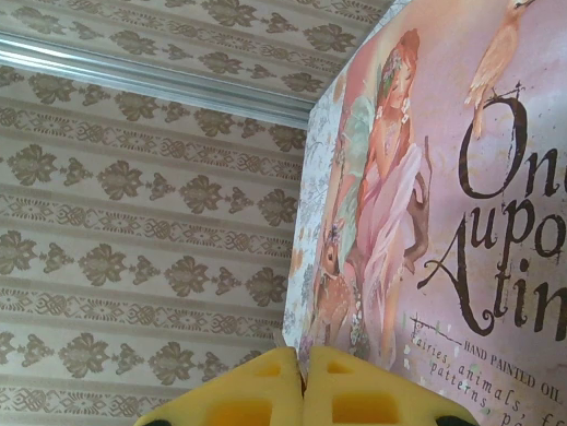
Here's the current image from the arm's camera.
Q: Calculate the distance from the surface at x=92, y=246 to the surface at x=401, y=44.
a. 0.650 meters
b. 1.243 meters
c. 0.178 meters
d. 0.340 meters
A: a.
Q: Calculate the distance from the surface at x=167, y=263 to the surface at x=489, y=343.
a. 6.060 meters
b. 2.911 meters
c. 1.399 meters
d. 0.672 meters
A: d.
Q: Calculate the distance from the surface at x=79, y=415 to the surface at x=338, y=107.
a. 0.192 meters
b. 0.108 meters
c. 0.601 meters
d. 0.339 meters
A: c.
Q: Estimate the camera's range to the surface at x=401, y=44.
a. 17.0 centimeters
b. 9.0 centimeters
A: a.
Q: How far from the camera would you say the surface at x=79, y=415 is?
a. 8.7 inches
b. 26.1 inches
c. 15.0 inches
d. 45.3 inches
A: b.
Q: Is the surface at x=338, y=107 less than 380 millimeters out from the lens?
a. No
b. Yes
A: a.
